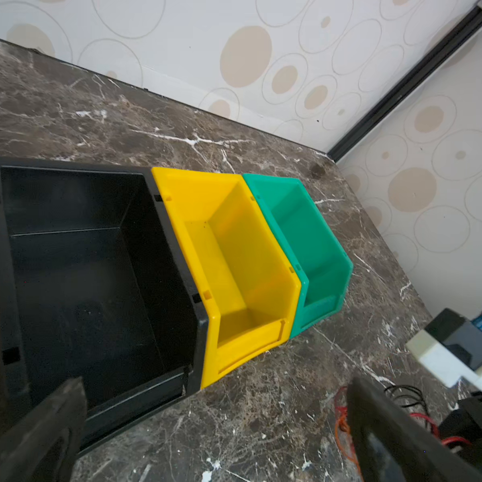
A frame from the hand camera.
Q: How far forward until the jaws are level with the green plastic bin seen at (319, 260)? Round it.
A: Roughly 27 cm ahead of the tips.
Q: How far forward until the jaws are level with the yellow bin seen at (247, 280)? Round it.
A: Roughly 21 cm ahead of the tips.
Q: How far forward until the jaws are level with the black bin seen at (102, 315)? Round it.
A: Roughly 12 cm ahead of the tips.
Q: What lateral offset separates the black bin seen at (102, 315) from the gripper's fingertips? Round it.
A: Best guess: 10 cm left.
Q: Give me the side offset to the yellow bin seen at (247, 280), measured from the fingertips. Round it.
A: For the yellow bin seen at (247, 280): 4 cm right.
Q: what's the side-to-side gap from the fingers to the green plastic bin seen at (319, 260)
Round it.
A: Around 15 cm right.
